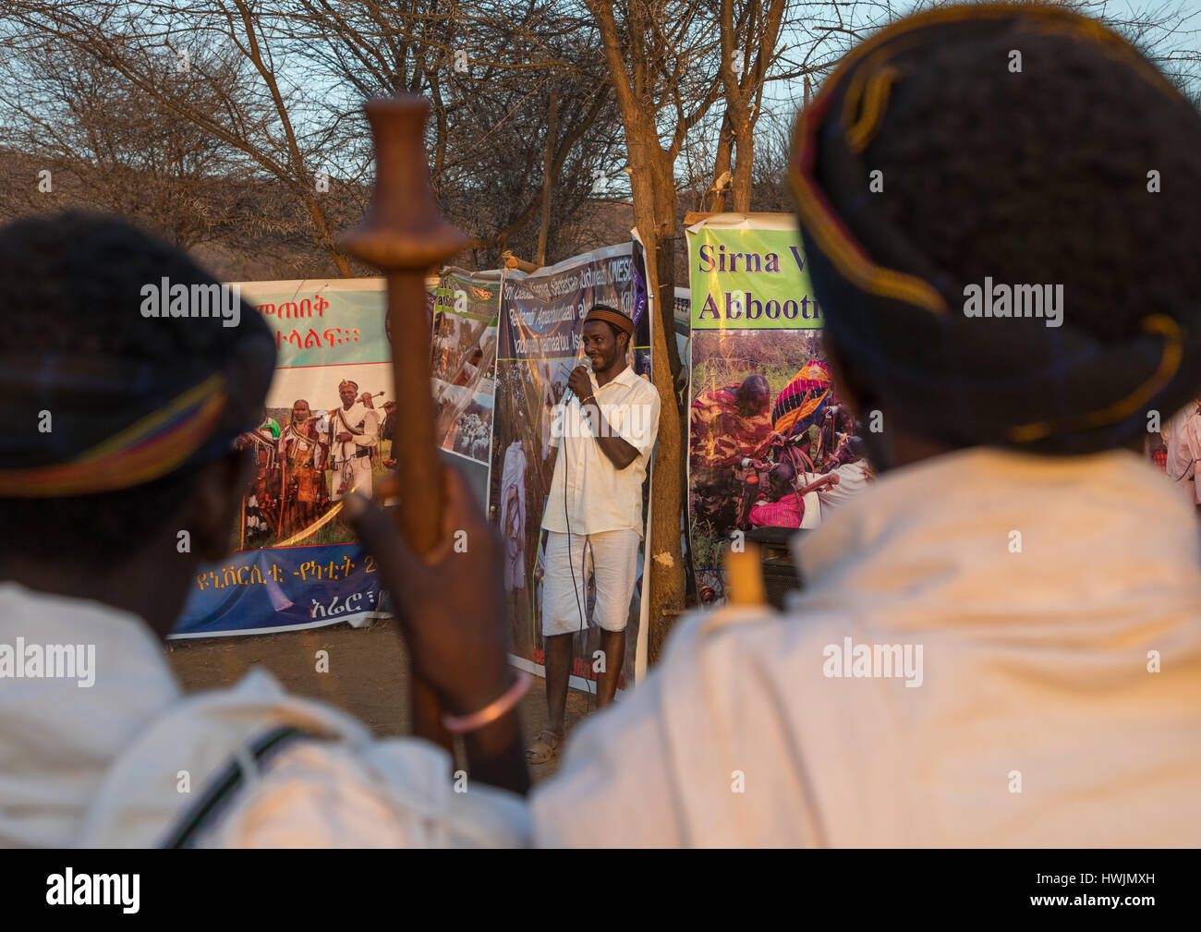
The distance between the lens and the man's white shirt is 13.1 ft.
